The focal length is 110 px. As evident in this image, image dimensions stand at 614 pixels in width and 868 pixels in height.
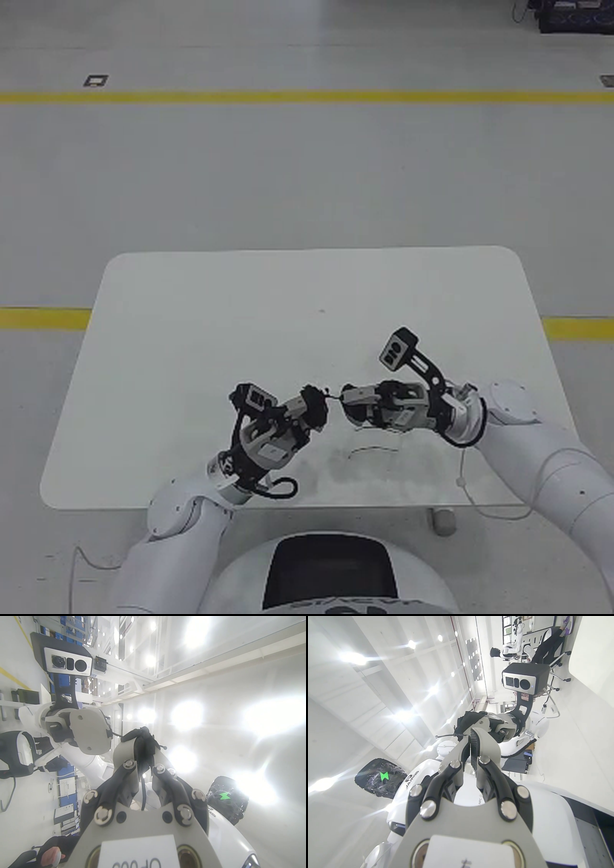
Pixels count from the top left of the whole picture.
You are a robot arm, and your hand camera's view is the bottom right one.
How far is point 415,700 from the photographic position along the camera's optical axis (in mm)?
3151

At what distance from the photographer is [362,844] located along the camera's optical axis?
2.329 m

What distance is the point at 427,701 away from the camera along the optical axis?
3530 millimetres

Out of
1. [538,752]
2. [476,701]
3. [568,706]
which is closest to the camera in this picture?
[568,706]

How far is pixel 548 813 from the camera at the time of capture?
274mm

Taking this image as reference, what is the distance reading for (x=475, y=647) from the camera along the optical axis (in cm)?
491.2

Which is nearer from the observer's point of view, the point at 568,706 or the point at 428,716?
the point at 568,706

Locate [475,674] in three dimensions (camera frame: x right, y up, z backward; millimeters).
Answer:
(278, 3173, -5723)

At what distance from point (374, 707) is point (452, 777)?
312.6 cm

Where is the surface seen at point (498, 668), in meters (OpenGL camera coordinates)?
(1.352, 3.162, -5.104)

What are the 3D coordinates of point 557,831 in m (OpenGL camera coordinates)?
(0.203, -0.229, -0.249)

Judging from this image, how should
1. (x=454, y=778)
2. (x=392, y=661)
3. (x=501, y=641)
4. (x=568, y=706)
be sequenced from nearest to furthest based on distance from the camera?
1. (x=454, y=778)
2. (x=568, y=706)
3. (x=392, y=661)
4. (x=501, y=641)

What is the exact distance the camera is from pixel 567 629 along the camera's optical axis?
177.8 cm

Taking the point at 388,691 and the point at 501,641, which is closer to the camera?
the point at 388,691

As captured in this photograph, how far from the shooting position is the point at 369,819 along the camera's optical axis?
2416 mm

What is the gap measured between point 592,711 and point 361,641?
3.938 m

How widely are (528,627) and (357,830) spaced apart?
5494 millimetres

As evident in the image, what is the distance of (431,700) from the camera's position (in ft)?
12.158

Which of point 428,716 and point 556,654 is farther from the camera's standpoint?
point 428,716

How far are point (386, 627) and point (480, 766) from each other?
3.778 metres

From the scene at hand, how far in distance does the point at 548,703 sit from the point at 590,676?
2.877 metres

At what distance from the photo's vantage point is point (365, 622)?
2.035 metres

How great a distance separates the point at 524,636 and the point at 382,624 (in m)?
3.129
